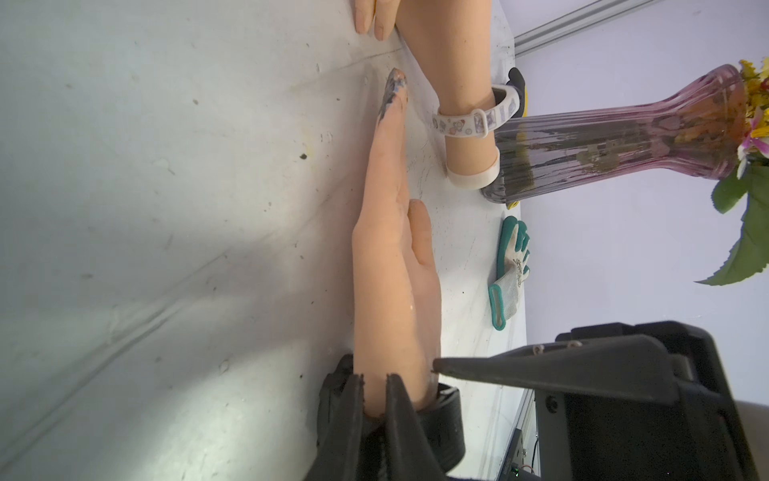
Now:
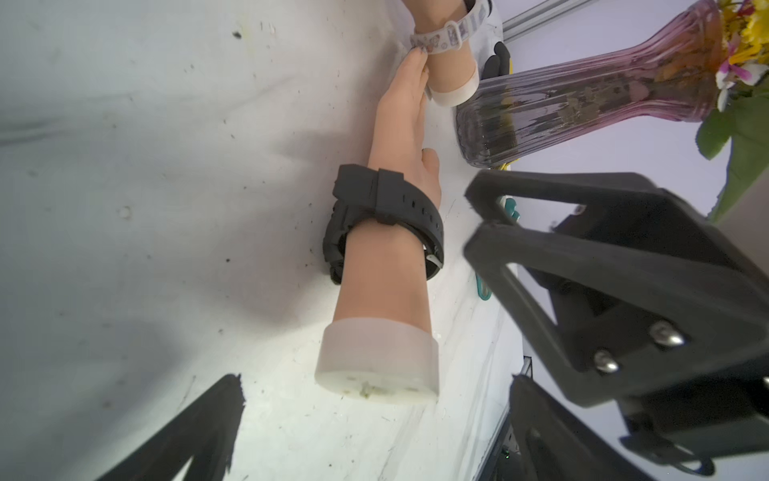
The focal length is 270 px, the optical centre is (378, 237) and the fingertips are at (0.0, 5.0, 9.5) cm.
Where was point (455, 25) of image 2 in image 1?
[483, 113]
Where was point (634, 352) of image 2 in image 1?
out of view
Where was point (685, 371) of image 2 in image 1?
out of view
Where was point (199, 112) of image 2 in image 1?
[276, 245]
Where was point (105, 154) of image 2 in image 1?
[209, 317]
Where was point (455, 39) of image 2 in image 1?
[482, 127]
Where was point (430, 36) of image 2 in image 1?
[455, 119]
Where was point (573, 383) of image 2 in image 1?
out of view
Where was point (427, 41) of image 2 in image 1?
[451, 123]
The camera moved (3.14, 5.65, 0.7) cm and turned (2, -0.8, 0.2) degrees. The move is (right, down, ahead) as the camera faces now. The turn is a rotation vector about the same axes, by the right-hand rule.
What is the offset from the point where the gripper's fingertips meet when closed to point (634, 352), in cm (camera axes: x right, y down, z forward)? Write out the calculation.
Same point in image 1: out of view, so can't triangulate
Estimated depth ≈ 9.3 cm
Right of the camera ≈ 8.9 cm
Down from the camera ≈ 3.8 cm
Offset = (right, down, depth) - fingertips = (8.9, 3.8, 9.3) - (0.0, 5.0, 9.5) = (8.9, -1.2, -0.2) cm
Would closing now pinch that exact spot? no
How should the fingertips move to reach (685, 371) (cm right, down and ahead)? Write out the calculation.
Same point in image 1: out of view, so can't triangulate
Estimated depth ≈ 8.6 cm
Right of the camera ≈ 9.8 cm
Down from the camera ≈ 4.0 cm
Offset = (right, down, depth) - fingertips = (9.8, 4.0, 8.6) - (0.0, 5.0, 9.5) = (9.8, -1.0, -0.9) cm
Would closing now pinch that exact spot? no
